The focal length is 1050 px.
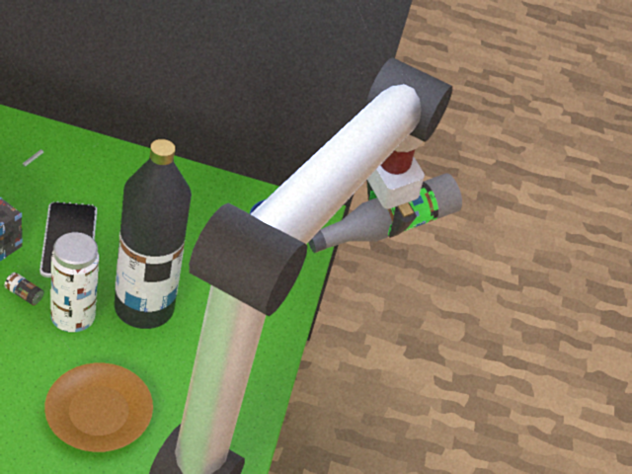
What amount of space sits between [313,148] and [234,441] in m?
0.76

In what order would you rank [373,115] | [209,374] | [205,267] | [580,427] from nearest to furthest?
[205,267]
[209,374]
[373,115]
[580,427]

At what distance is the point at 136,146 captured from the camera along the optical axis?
1.77 meters

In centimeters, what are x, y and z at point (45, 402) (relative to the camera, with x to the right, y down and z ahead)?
(-35.4, 21.7, 137.8)

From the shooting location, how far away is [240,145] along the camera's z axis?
6.707 feet

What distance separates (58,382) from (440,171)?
169.1 cm

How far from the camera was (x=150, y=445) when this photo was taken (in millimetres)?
1380

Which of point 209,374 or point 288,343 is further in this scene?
point 288,343

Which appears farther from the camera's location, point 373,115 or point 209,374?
point 373,115

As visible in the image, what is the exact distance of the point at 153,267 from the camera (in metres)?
1.41

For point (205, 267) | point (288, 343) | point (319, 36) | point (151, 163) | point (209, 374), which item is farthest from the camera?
point (319, 36)

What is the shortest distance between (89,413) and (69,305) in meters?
0.15

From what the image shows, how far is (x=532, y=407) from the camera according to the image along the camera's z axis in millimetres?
2393

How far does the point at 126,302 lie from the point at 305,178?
515 mm

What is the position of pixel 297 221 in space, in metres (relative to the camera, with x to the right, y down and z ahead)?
(-0.017, -0.015, 1.004)

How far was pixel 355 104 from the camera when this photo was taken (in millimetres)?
1918

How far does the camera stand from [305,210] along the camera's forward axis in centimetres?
102.0

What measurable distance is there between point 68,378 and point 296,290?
380mm

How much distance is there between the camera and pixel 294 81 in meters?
1.91

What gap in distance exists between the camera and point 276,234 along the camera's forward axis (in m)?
0.96

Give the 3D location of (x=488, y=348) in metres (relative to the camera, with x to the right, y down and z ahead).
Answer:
(0.408, 0.263, 2.490)

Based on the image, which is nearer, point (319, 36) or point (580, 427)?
point (319, 36)

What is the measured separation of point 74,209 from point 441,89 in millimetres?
652
